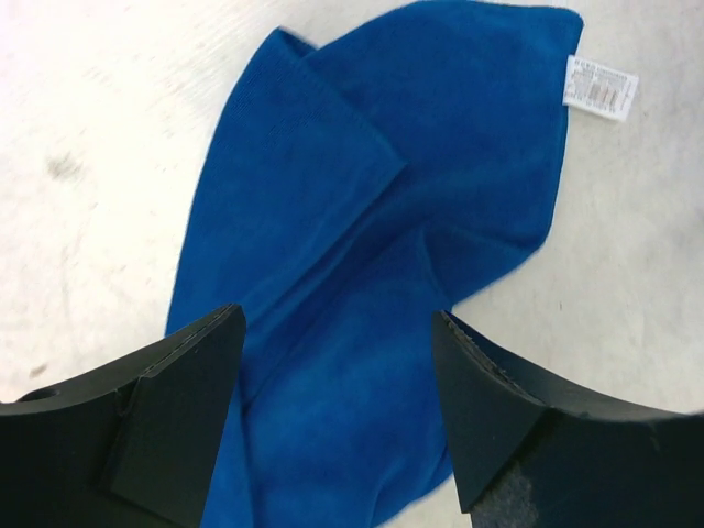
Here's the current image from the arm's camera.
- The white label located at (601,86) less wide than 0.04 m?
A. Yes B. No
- A.
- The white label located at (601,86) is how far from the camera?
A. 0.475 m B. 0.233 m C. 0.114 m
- B.
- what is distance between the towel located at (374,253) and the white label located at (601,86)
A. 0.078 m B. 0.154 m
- B.
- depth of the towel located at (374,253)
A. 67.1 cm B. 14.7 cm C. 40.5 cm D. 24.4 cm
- D.
